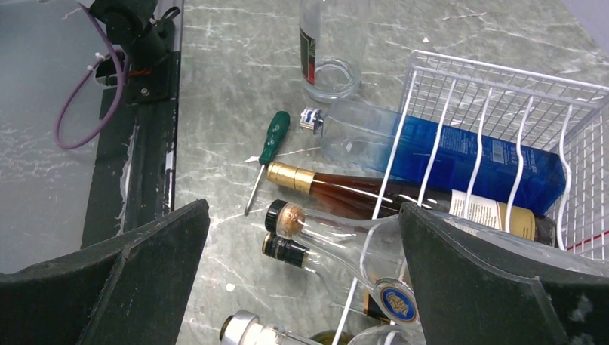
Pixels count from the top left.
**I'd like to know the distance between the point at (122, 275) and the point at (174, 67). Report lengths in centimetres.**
56.6 centimetres

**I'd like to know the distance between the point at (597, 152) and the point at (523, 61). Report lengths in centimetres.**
28.1 centimetres

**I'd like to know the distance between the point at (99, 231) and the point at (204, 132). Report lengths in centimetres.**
19.6 centimetres

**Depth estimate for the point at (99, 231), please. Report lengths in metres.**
0.442 metres

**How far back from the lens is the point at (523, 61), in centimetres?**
52.0 centimetres

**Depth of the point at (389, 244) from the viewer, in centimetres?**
23.1 centimetres

